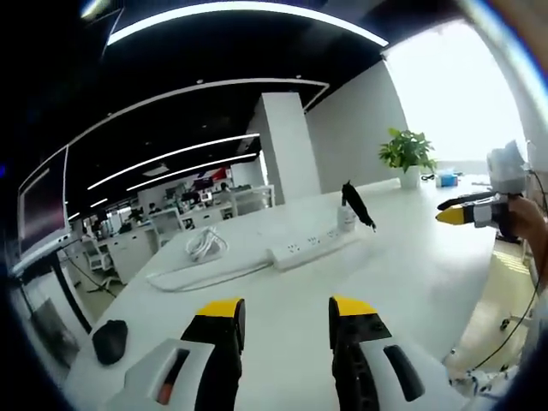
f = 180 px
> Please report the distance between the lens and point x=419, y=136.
725mm
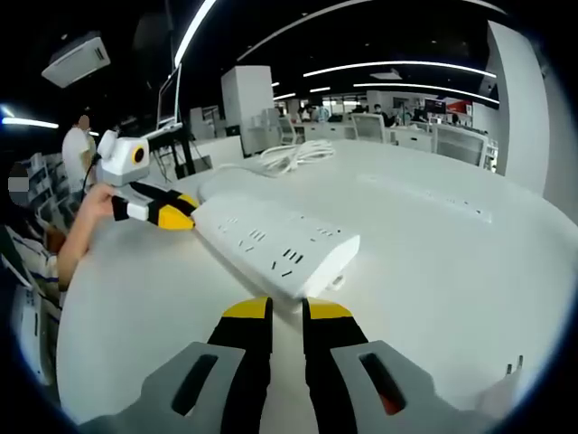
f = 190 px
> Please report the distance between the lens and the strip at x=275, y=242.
171mm
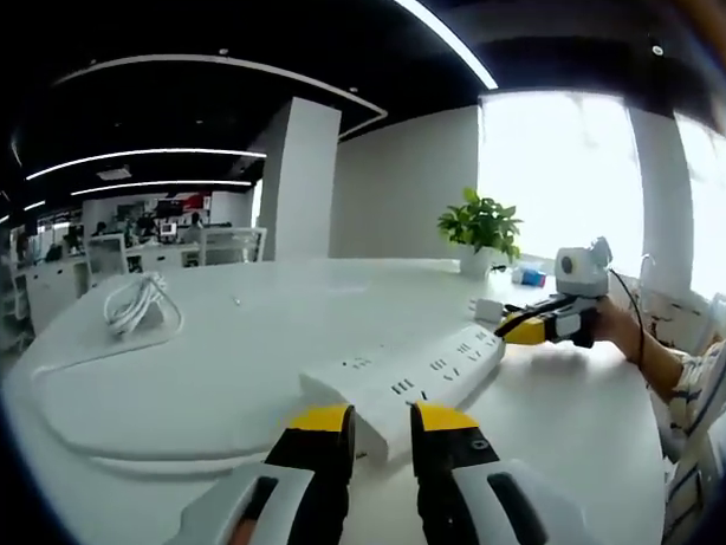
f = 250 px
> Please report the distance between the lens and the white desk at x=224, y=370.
201mm
